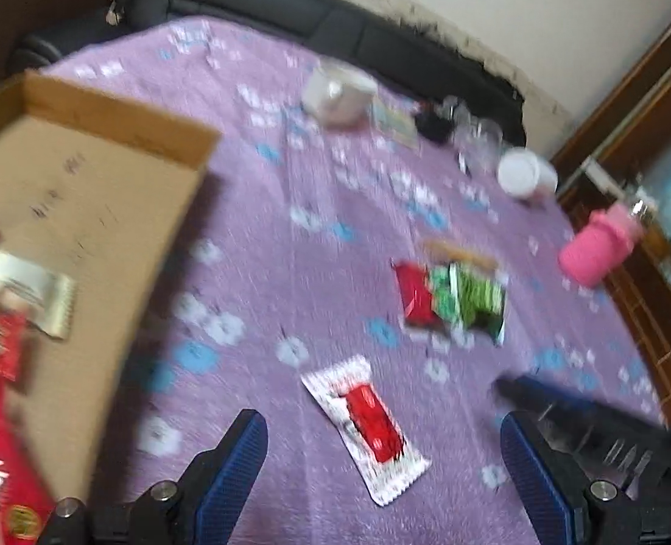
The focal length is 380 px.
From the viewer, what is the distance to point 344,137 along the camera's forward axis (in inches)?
16.40

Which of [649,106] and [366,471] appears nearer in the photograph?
[366,471]

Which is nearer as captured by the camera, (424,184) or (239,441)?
(239,441)

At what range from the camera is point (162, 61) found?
0.366 metres

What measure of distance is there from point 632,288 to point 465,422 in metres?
1.088

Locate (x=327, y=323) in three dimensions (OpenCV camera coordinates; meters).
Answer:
(-0.005, 0.031, 0.226)

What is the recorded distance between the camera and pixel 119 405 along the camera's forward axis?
13.6 centimetres

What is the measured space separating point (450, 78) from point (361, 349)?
58.23 inches

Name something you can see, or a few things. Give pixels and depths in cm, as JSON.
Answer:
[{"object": "white-and-red snack packet", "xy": [367, 426], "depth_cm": 18.0}, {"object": "cardboard box", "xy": [102, 189], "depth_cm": 20.6}, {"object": "white mug", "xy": [337, 94], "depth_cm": 37.8}, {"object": "white lidded jar", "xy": [526, 175], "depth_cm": 55.7}, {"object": "pink bottle", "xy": [598, 253], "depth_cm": 45.1}, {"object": "black sofa", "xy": [327, 27], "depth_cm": 122.0}]

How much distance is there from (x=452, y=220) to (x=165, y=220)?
0.985ft

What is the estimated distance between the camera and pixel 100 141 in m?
0.234

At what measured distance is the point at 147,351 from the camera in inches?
6.33

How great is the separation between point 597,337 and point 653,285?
75.2 centimetres

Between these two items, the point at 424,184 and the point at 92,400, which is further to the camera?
the point at 424,184

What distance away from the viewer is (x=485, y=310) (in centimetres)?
27.2

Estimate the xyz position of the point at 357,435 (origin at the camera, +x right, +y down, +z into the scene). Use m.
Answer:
(0.010, 0.083, 0.180)

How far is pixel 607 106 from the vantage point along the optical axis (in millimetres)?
1241

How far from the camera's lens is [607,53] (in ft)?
4.251
